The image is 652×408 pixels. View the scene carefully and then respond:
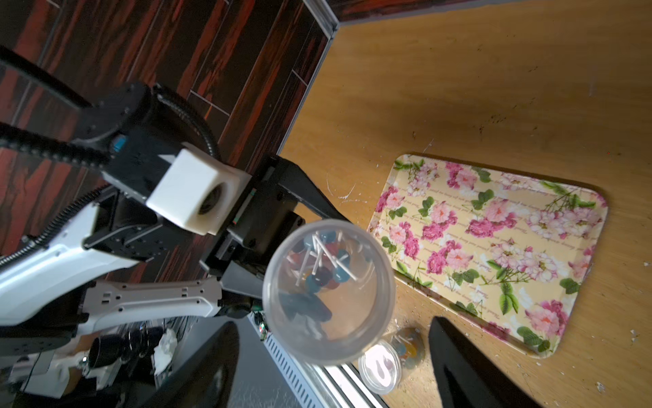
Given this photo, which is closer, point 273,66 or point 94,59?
point 94,59

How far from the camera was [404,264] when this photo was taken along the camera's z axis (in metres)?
0.41

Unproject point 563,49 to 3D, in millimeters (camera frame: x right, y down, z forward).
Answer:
(360, -219, 350)

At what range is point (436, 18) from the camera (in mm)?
506

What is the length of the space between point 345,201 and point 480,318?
1.018 ft

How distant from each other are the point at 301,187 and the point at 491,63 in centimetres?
45.1

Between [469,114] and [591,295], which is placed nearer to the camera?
[591,295]

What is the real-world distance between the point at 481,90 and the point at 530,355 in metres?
0.38

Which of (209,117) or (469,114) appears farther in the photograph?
(209,117)

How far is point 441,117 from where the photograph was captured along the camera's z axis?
44.0cm

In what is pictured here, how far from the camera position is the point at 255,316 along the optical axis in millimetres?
589

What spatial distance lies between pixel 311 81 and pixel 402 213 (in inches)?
21.70

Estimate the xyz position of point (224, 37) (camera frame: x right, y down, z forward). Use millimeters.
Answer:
(-278, -402, 596)

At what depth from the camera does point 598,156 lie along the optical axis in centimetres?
29.8

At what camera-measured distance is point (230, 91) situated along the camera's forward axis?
0.65 m

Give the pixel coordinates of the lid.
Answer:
(328,289)

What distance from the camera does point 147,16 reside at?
1.609 feet

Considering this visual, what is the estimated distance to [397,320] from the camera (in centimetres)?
39.6
